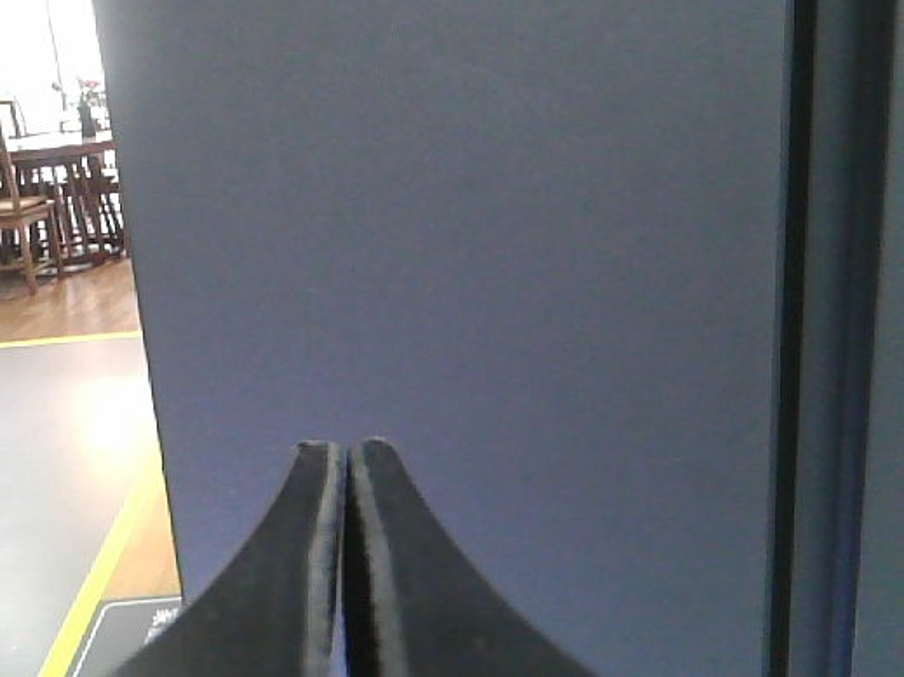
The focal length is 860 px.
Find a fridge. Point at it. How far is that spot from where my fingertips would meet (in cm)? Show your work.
Where the fingertips would meet: pixel (344, 504), depth ≈ 12.0 cm
Fridge: pixel (471, 211), depth ≈ 50.6 cm
Ahead = object depth - fingertip depth = 50.6 - 12.0 = 38.6 cm
Right of the fingertips ≈ 7.5 cm
Down from the fingertips ≈ -7.7 cm
Distance = √(ahead² + right² + down²) = √(38.6² + 7.5² + (-7.7)²) = 40.1 cm
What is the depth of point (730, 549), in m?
0.56
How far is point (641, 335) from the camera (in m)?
0.52
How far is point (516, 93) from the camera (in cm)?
48.7
